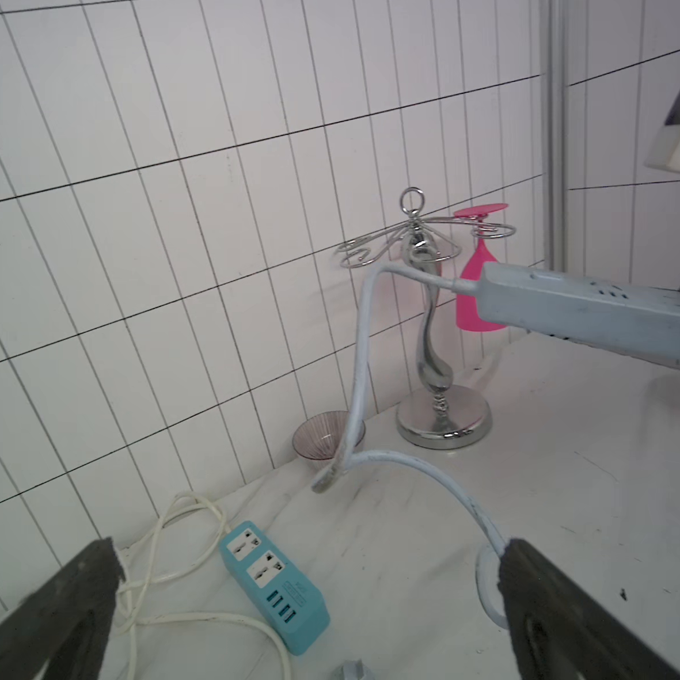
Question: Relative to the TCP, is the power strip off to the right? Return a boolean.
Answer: False

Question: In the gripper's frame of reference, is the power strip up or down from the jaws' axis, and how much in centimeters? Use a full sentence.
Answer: Looking through the wrist camera, the vertical separation between the gripper's forward line and the power strip is 30.6 centimeters down.

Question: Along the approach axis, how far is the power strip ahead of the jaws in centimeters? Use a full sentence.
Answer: The fingertips would draw level with the power strip after a forward move of 18.6 centimeters.

